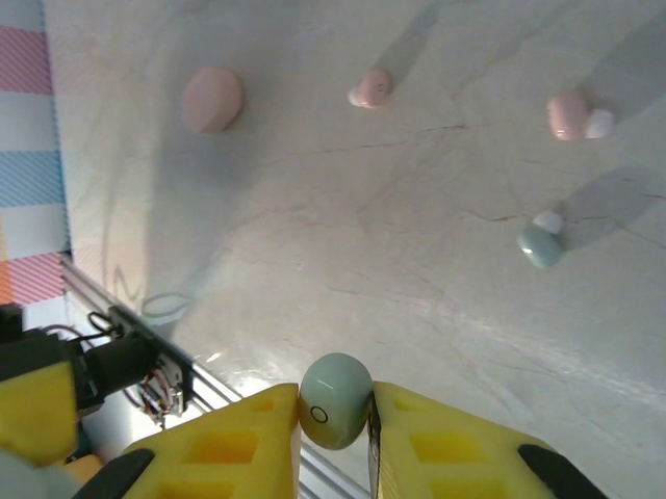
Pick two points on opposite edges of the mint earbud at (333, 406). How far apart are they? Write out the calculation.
Physical size ≈ 1.9 cm
Edge pixels: (328, 448), (341, 353)
Size in the image = √((341 - 328)² + (448 - 353)²) = 96 px
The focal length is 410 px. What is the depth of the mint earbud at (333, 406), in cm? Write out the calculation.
Depth = focal length × physical size / size in the image = 410 × 1.9 / 96 = 8.1 cm
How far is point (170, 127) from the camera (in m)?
0.41
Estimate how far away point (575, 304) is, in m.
0.20
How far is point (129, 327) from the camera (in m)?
0.55
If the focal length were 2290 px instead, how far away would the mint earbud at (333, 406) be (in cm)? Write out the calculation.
Depth = focal length × physical size / size in the image = 2290 × 1.9 / 96 = 45.3 cm
